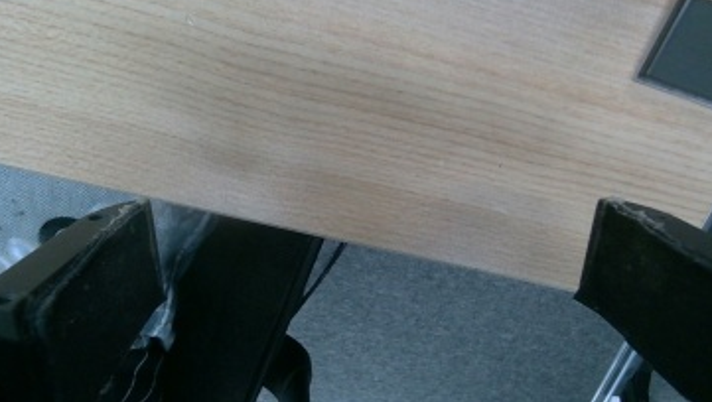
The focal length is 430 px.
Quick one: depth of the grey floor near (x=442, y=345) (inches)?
approx. 39.9 inches
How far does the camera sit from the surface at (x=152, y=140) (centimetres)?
approx. 11.5 centimetres
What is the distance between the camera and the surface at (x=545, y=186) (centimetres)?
approx. 12.1 centimetres
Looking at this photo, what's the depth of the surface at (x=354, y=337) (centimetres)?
approx. 100.8 centimetres
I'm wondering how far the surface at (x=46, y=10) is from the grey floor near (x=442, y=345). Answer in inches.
approx. 40.5 inches
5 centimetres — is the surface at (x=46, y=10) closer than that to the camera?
no
